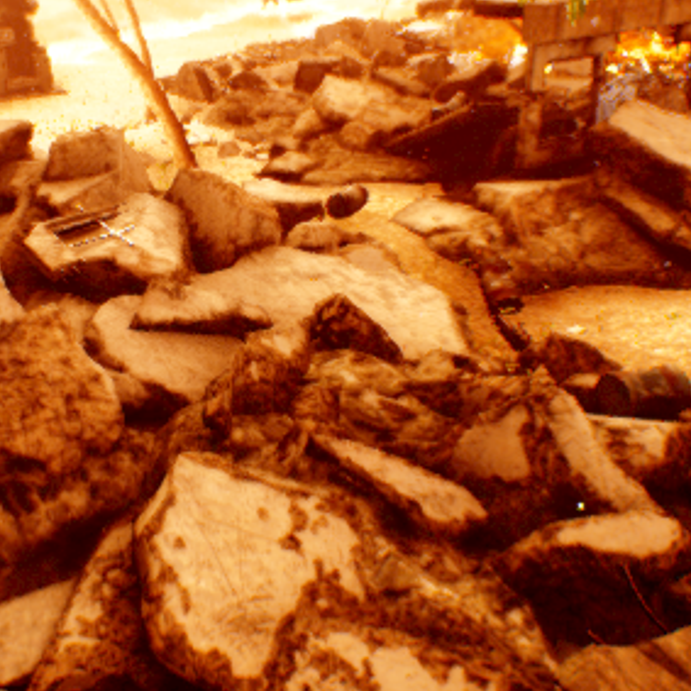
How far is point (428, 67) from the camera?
2158 centimetres

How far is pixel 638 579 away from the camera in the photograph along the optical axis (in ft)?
22.1

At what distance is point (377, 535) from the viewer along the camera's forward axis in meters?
6.94

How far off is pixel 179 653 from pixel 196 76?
23640mm

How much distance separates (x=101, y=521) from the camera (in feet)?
24.6

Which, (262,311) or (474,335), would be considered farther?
(474,335)

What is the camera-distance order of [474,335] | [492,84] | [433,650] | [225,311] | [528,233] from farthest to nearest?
[492,84] > [528,233] > [474,335] > [225,311] > [433,650]

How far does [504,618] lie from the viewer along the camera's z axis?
6.63 m

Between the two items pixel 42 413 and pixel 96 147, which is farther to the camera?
pixel 96 147

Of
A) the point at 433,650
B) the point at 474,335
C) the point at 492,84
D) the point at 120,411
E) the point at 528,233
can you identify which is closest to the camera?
the point at 433,650

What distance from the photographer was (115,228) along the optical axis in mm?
10579

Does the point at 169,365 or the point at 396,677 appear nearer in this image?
the point at 396,677

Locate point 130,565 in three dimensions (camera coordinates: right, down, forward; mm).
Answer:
(-1930, 1928, 6862)

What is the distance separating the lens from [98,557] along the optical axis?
6.98 m

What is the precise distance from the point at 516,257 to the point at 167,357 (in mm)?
7752

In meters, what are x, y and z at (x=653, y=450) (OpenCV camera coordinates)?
(2.67, 0.90, 7.84)

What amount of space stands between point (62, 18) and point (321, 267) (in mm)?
64702

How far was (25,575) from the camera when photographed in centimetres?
704

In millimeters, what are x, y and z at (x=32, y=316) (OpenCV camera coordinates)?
(-3205, -298, 7553)

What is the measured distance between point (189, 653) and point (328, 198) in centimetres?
1135

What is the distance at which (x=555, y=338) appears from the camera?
11.0 metres

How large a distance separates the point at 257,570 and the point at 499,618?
190 centimetres

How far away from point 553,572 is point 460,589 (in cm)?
74
